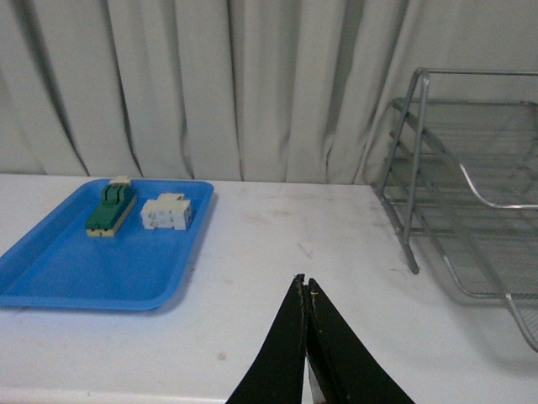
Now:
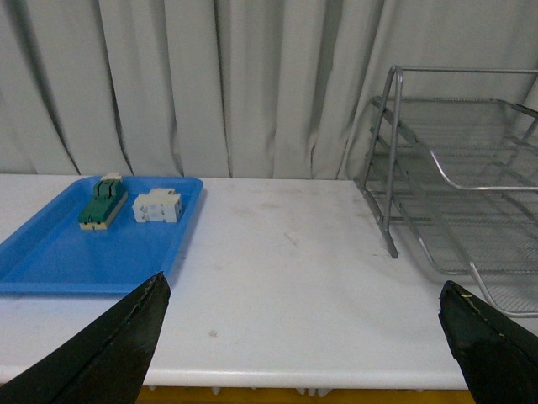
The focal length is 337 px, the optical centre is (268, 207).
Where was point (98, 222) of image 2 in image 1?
[106, 229]
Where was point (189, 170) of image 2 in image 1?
[200, 172]
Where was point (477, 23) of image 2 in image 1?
[512, 20]
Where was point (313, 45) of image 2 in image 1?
[332, 45]
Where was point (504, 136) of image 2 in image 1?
[534, 143]
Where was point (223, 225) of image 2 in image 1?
[234, 233]
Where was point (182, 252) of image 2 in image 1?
[191, 263]
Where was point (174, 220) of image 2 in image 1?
[183, 228]
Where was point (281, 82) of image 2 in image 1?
[296, 83]
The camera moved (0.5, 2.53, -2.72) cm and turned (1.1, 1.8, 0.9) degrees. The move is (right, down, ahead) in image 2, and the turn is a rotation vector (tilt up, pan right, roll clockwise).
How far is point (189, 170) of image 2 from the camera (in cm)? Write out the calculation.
Same point in image 1: (200, 172)
Lens distortion: small
Corrected for the turn = (200, 172) rotated by (-1.1, -1.8, -0.9) degrees = (189, 179)
Disparity in y = 179 - 170 = 9 px, too small to triangulate
Estimated depth ≈ 73.4 cm
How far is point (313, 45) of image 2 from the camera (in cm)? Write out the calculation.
Same point in image 1: (332, 45)
Lens distortion: small
Corrected for the turn = (332, 45) rotated by (-1.1, -1.8, -0.9) degrees = (318, 53)
Disparity in y = 53 - 45 = 8 px, too small to triangulate
Estimated depth ≈ 58.3 cm
